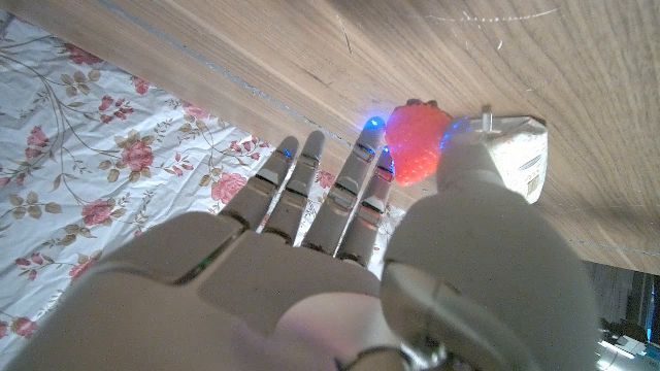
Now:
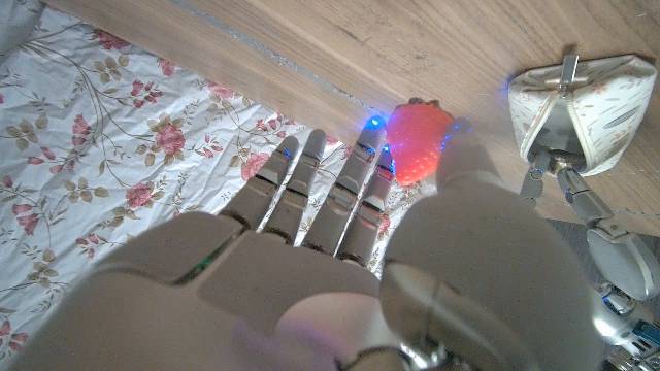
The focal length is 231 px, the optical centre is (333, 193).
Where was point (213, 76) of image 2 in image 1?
[189, 98]
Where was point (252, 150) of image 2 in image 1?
[224, 171]
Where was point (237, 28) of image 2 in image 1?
[214, 60]
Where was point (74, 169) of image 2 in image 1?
[24, 183]
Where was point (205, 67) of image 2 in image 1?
[181, 89]
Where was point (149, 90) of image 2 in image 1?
[119, 106]
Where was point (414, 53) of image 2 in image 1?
[370, 97]
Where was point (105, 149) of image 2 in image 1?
[63, 163]
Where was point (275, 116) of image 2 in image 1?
[250, 139]
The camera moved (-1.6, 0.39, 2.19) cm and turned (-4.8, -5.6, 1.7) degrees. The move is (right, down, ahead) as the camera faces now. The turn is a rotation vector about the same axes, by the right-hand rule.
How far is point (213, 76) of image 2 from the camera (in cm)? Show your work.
Same point in image 1: (189, 98)
Lens distortion: small, but non-square pixels can throw off triangulation
Depth by eye ≈ 47.6 cm
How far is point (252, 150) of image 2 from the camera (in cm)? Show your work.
Same point in image 1: (224, 171)
Lens distortion: small
Corrected for the turn = (224, 171) rotated by (4.8, 5.6, -1.7) degrees = (249, 155)
Parallax in y = 155 - 150 = 5 px, too small to triangulate
Depth by eye ≈ 56.2 cm
